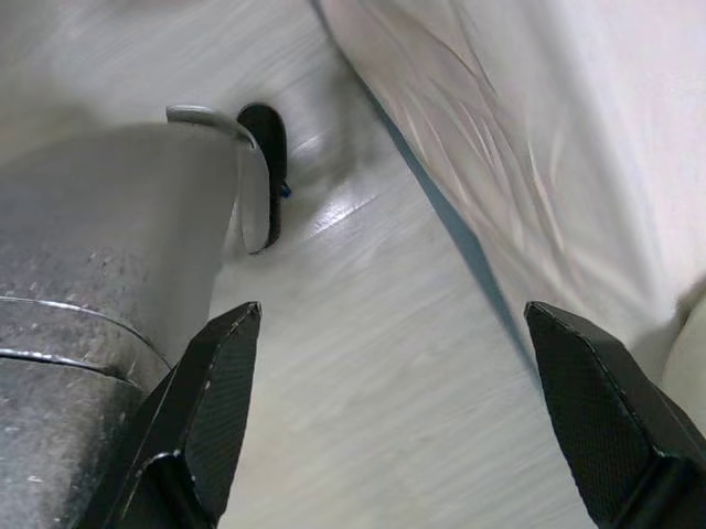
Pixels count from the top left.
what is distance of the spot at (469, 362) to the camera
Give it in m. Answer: 0.71 m
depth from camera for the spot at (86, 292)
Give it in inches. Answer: 4 in
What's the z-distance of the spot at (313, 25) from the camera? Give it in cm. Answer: 54 cm
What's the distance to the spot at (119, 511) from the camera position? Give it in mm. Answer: 62 mm
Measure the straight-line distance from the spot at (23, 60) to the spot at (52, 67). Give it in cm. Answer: 3 cm
